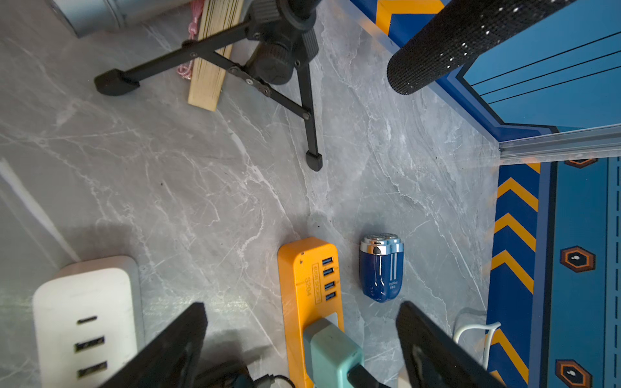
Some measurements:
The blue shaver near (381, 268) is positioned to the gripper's right.
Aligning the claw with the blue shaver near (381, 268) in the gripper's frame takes 8.7 cm to the right and 9.3 cm down.
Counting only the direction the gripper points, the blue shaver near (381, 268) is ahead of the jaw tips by 11.6 cm.
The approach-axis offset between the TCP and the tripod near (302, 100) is 11.0 cm.
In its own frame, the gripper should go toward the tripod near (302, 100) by 0.1 cm to the left and 7.1 cm up.
